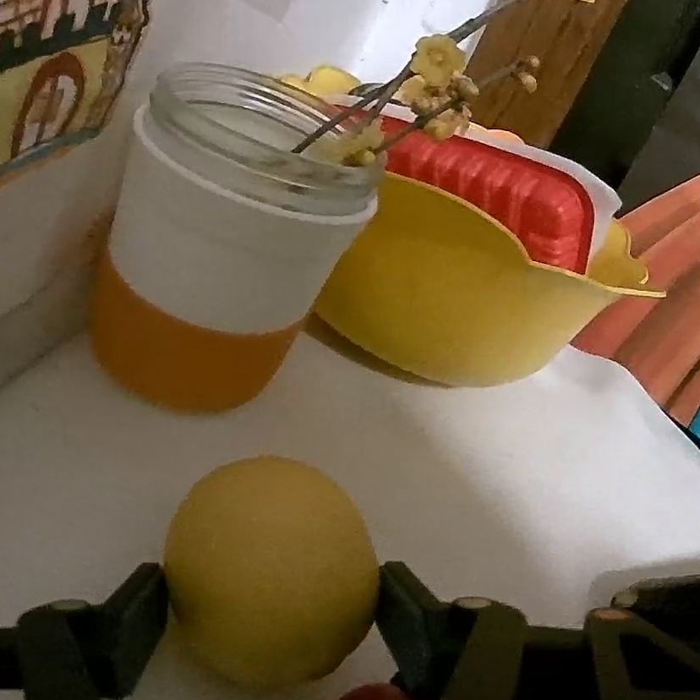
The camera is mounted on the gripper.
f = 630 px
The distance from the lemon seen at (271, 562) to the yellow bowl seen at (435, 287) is 14.7 centimetres.
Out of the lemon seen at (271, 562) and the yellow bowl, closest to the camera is the lemon.
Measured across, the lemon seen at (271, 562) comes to 4.7 centimetres.
